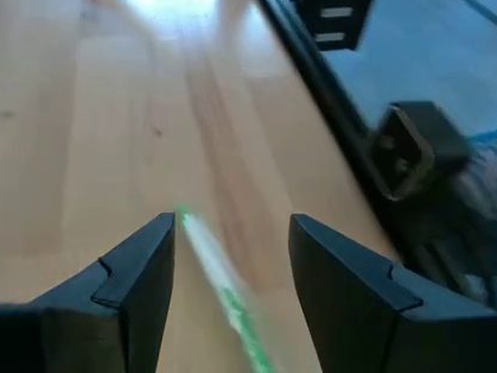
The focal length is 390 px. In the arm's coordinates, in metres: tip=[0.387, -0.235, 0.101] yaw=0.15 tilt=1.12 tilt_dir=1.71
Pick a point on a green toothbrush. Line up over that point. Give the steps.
Green toothbrush: at (216, 284)
Going straight down, the gripper lands at: (213, 353)
Offset right in the picture ≈ 0.003 m
Offset up in the picture ≈ 0.031 m
Picture right, in the arm's axes = (cos(yaw), sin(yaw)) = (cos(0.15), sin(0.15)) = (0.989, 0.149)
Picture up, in the arm's axes = (-sin(yaw), cos(yaw)) = (-0.149, 0.989)
Move = offset right × picture right + offset up × picture up = 0.003 × (0.989, 0.149) + 0.031 × (-0.149, 0.989) = (-0.002, 0.031) m
Target = tip + move = (0.387, -0.235) + (-0.002, 0.031) = (0.385, -0.204) m
Length of the move = √((-0.002)² + 0.031²) = 0.031 m
Lined up before moving (within 0.02 m)? 0.031 ≥ 0.02, so no
